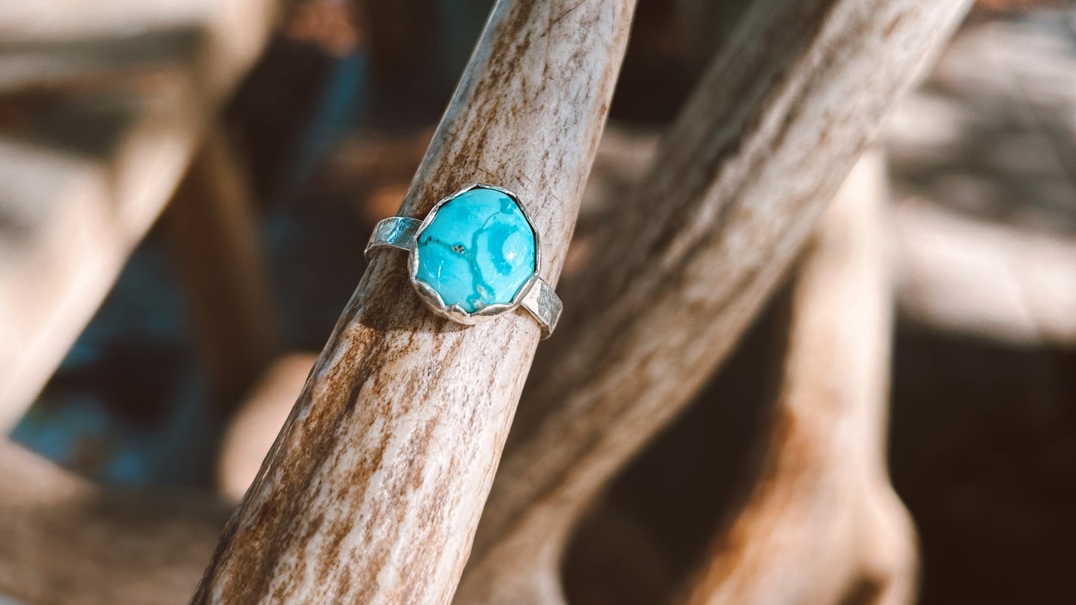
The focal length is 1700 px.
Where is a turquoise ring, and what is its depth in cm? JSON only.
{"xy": [473, 256], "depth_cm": 16.6}
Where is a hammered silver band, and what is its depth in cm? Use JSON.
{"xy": [521, 300], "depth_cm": 17.3}
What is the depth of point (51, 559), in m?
0.253
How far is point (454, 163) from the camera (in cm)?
17.7
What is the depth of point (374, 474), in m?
0.166
